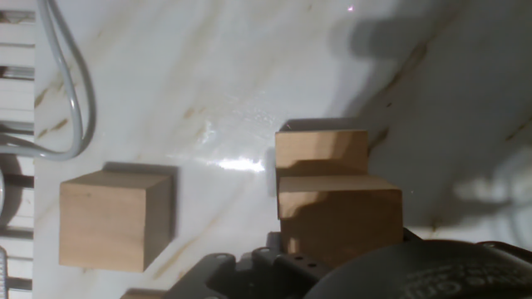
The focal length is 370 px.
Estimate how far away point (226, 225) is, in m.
0.312
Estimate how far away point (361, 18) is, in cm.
29.0
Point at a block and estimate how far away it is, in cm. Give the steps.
Position in the image: (115, 203)
Edges: (60, 219), (171, 223)
Apparent span = √((171 - 60)² + (223 - 219)²) = 111 px
Actual span ≈ 7.9 cm
Depth = focal length × actual span / apparent span = 370 × 7.9 / 111 = 26.3 cm
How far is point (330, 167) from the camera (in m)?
0.244
